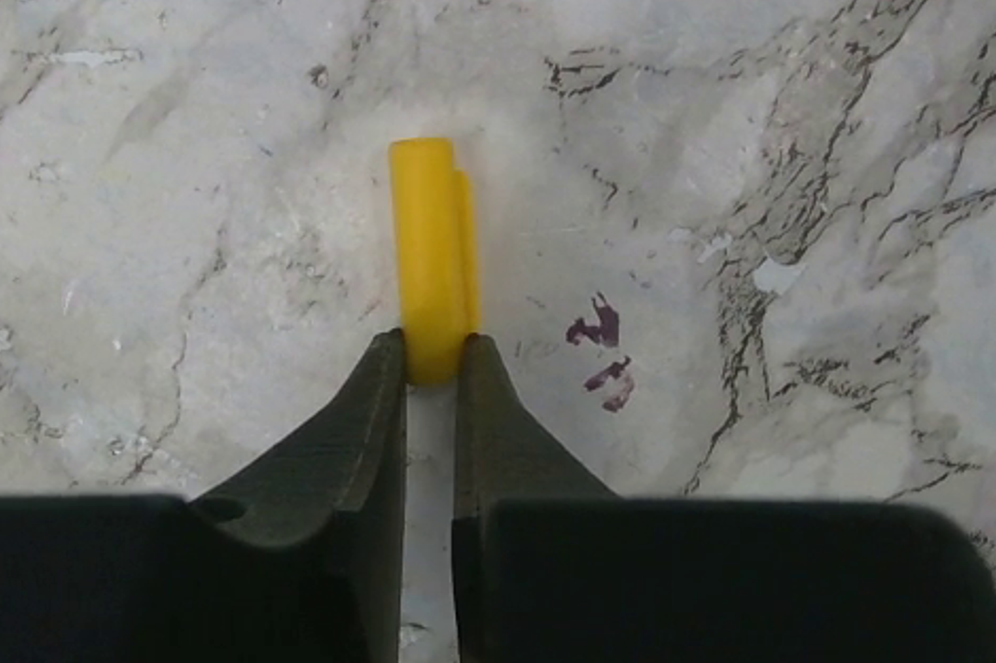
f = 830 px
Edge to edge, how wide is the yellow marker, in m? Use a full sentence. Answer: For the yellow marker, the width is 0.014 m.
Next: overall length of the yellow marker. I need it in m. Use a full sentence. Answer: From one end to the other, the yellow marker is roughly 0.042 m.
the depth at the yellow marker, in m? Use a full sentence. Answer: The estimated depth of the yellow marker from the camera is 0.136 m.
